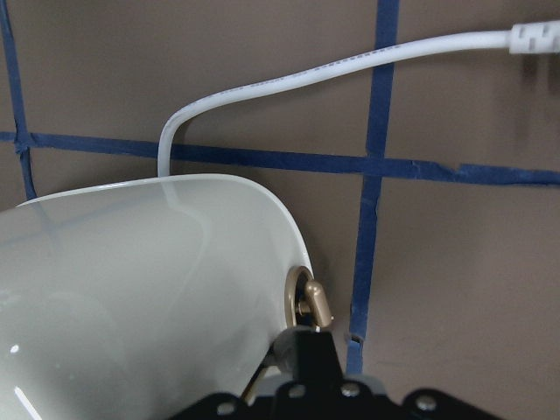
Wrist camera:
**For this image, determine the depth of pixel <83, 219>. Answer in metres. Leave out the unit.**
0.169

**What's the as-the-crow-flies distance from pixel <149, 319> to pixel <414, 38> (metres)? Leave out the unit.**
0.168

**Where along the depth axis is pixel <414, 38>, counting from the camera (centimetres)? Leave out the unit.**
19.2

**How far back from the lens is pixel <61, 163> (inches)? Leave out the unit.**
11.0

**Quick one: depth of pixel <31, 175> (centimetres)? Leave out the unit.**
29.2

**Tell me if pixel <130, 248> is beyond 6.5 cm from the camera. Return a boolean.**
True

